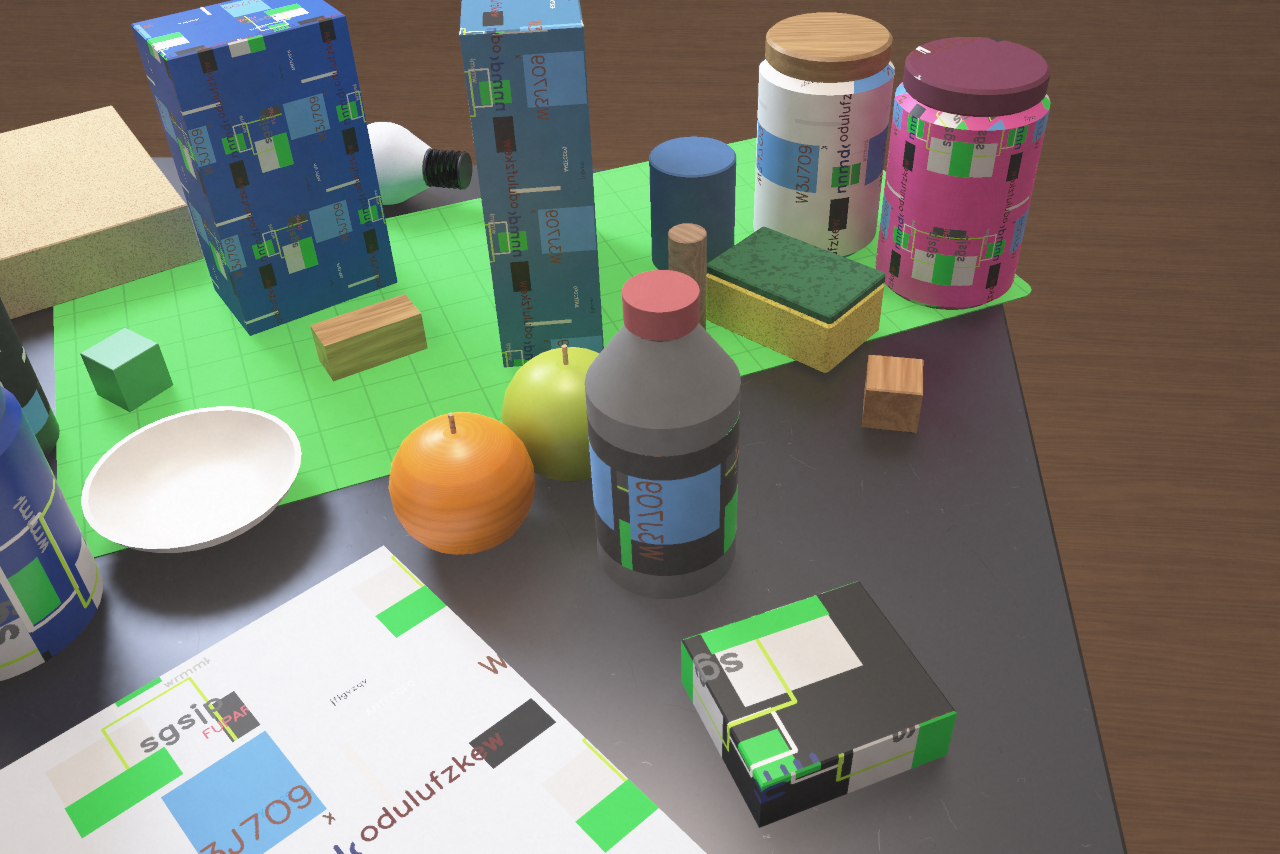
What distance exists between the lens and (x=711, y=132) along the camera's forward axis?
8.070 ft

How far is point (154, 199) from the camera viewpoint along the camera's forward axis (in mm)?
725

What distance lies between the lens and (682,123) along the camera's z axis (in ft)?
8.196

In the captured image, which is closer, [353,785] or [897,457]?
[353,785]

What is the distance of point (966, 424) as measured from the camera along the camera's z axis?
0.593 m

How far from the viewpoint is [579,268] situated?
60.6cm

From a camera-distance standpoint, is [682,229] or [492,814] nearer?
[492,814]

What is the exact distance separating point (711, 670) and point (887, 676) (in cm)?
6.7

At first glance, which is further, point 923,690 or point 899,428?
point 899,428

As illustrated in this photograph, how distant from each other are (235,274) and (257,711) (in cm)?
28.1

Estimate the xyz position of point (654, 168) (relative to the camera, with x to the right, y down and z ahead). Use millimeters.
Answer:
(9, -152, 673)

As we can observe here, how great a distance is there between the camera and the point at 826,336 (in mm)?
612

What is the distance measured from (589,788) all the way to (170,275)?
1.539 ft

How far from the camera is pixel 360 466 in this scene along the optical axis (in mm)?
581

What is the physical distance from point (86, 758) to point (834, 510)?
13.32 inches

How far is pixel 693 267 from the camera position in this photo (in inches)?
24.08

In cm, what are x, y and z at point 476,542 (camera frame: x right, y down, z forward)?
(-7.2, 5.1, 50.6)

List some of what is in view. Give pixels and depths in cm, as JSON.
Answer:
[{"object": "box", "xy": [814, 701], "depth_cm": 42.9}, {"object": "jar", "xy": [823, 129], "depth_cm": 65.5}]
